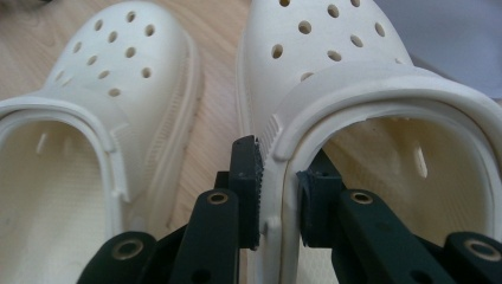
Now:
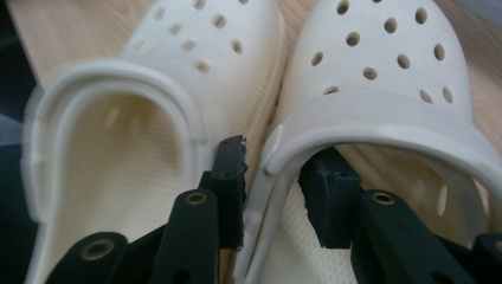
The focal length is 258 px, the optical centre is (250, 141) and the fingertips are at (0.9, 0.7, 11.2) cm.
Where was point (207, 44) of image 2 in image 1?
[120, 72]
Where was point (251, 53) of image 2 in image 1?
[159, 77]
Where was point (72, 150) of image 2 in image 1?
[1, 174]
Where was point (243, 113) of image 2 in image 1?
[156, 123]
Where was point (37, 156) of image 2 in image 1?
out of view
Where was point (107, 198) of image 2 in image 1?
[44, 216]
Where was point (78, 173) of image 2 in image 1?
[10, 195]
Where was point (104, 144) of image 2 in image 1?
[36, 166]
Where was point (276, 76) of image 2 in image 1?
[191, 91]
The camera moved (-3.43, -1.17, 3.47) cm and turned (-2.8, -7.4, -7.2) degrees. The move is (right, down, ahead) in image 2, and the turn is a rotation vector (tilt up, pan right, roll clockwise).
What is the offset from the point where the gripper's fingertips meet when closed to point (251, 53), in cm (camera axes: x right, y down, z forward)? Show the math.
Same point in image 1: (159, 77)
Lens distortion: small
Corrected for the turn = (159, 77) rotated by (2.8, 7.4, 7.2) degrees = (203, 57)
Parallax in x = 203 - 251 = -48 px
Pixels from centre = 203 - 250 = -47 px
Depth = (focal length * move right - pixels from centre * move ahead) / parallax = (258 * (-3.43) - (-47) * 3.47) / (-48) = (-884.94 - (-163.09)) / (-48) = -721.85 / (-48) = 15.0 cm
Right of the camera = (x - centre x) * depth / focal length = (251 - 250) * 15.0 / 258 = 0.1 cm
Down from the camera = (y - centre y) * depth / focal length = (53 - 141) * 15.0 / 258 = -5.1 cm
Offset = (right, down, depth) - fingertips = (0.1, -5.1, 15.0) - (0.9, 0.7, 11.2) = (-0.8, -5.8, 3.8) cm
Would closing now pinch that exact spot? no
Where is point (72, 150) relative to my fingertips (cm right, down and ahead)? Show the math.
Same point in image 1: (1, 174)
Lens distortion: small
Corrected for the turn = (1, 174) rotated by (2.8, 7.4, 7.2) degrees = (58, 132)
Parallax in y = 132 - 150 = -18 px
Pixels from centre = 132 - 141 = -9 px
Depth = (focal length * move down - pixels from centre * move ahead) / parallax = (258 * (-1.17) - (-9) * 3.47) / (-18) = (-301.86 - (-31.23)) / (-18) = -270.63 / (-18) = 15.0 cm
Right of the camera = (x - centre x) * depth / focal length = (72 - 250) * 15.0 / 258 = -10.3 cm
Down from the camera = (y - centre y) * depth / focal length = (150 - 141) * 15.0 / 258 = 0.5 cm
Offset = (right, down, depth) - fingertips = (-10.3, 0.5, 15.0) - (0.9, 0.7, 11.2) = (-11.2, -0.2, 3.8) cm
Would closing now pinch that exact spot? no
